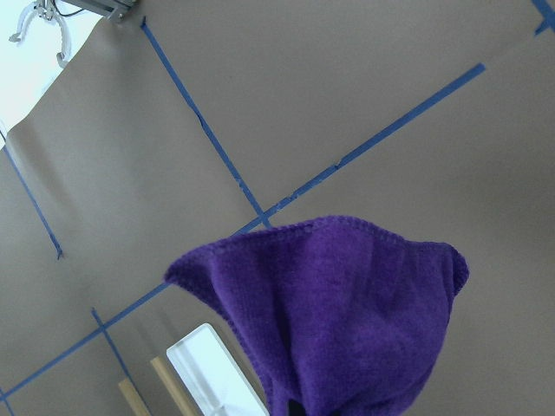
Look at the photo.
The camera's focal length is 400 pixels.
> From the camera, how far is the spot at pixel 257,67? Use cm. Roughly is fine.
Looks like 53 centimetres.
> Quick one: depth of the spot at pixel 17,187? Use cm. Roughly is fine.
Close to 77 centimetres.
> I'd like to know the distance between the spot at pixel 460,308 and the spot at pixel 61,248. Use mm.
About 678 millimetres.
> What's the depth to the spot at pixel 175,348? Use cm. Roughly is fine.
66 centimetres.
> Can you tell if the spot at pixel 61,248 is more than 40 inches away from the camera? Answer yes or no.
no
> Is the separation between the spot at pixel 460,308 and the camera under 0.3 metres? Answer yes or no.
no
